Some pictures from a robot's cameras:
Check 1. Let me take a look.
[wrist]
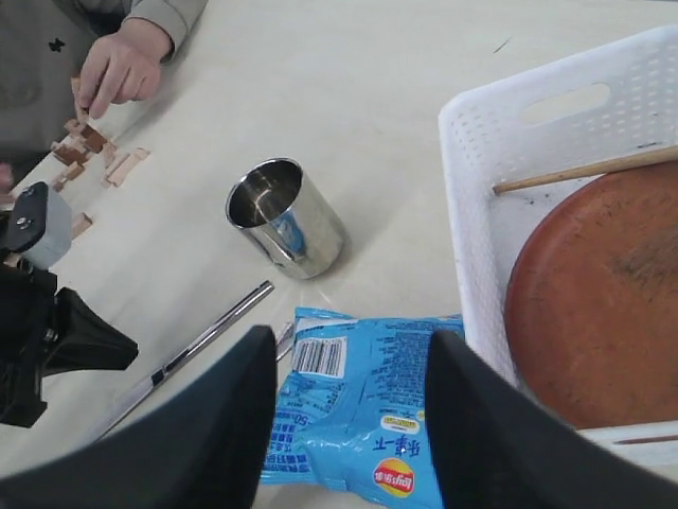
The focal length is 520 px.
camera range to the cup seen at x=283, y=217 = 360mm
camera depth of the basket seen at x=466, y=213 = 308mm
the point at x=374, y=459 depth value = 269mm
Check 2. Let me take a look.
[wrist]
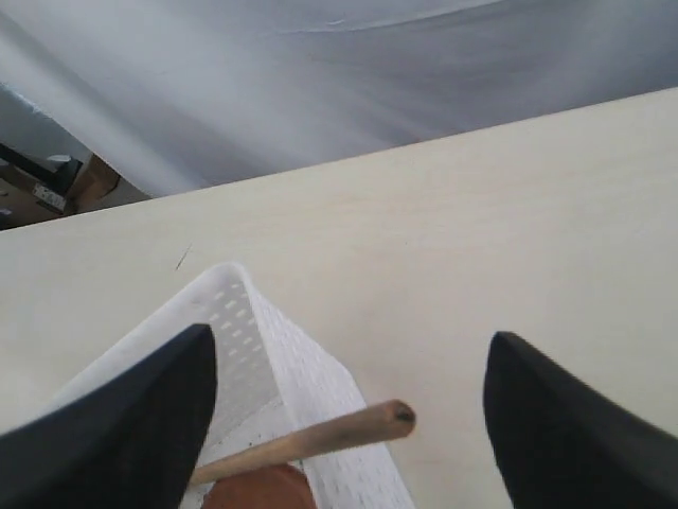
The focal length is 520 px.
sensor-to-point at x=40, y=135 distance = 3250mm
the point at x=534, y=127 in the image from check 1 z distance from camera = 349mm
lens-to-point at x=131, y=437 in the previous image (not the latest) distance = 70mm
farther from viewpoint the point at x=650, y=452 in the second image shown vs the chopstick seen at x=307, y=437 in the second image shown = the chopstick seen at x=307, y=437 in the second image shown
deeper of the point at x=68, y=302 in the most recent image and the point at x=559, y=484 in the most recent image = the point at x=68, y=302 in the most recent image
